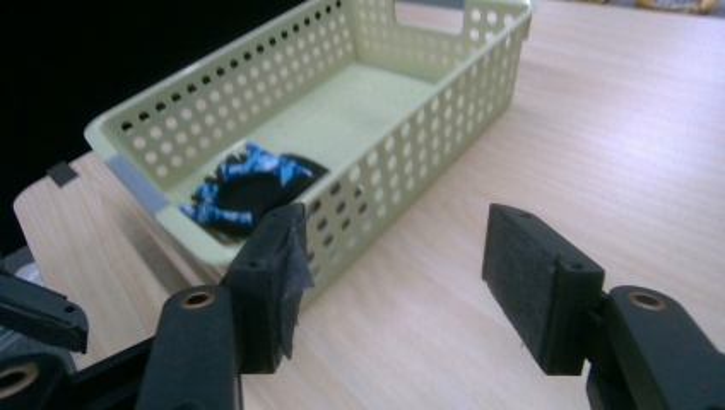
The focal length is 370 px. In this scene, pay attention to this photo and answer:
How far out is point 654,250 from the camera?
0.216 meters

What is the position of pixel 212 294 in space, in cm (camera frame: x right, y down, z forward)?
(-2.6, 1.6, 6.5)

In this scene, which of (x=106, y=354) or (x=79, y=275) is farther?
(x=79, y=275)

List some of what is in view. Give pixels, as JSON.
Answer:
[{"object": "basket", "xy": [411, 103]}]

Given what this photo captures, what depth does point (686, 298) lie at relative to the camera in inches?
7.68

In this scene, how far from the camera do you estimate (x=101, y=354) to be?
241mm

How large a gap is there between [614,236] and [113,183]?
428mm

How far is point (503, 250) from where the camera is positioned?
9.2cm

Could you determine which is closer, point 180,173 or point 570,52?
point 180,173

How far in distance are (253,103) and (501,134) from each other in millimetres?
235

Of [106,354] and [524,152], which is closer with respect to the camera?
[106,354]

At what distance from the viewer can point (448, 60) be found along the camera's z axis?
1.169ft

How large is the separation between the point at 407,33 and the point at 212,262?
1.004 ft

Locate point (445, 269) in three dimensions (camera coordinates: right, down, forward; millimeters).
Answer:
(53, 41, 234)

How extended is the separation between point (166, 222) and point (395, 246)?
0.139 metres

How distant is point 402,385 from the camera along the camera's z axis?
0.635 feet

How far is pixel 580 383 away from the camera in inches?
7.04

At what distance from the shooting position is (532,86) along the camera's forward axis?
1.120 feet
